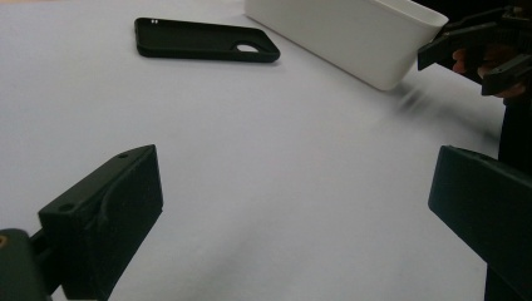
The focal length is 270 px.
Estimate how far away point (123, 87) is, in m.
0.240
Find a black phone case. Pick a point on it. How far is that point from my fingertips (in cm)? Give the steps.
Where the fingertips would meet: at (290, 155), depth ≈ 11.2 cm
Black phone case: at (168, 39), depth ≈ 31.8 cm
Forward = object depth - fingertip depth = 31.8 - 11.2 = 20.6 cm
Right of the fingertips ≈ -12.4 cm
Down from the fingertips ≈ -13.2 cm
Straight-line distance = √(forward² + right² + down²) = √(20.6² + (-12.4)² + (-13.2)²) = 27.4 cm
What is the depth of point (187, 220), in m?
0.167
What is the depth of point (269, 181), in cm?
20.6
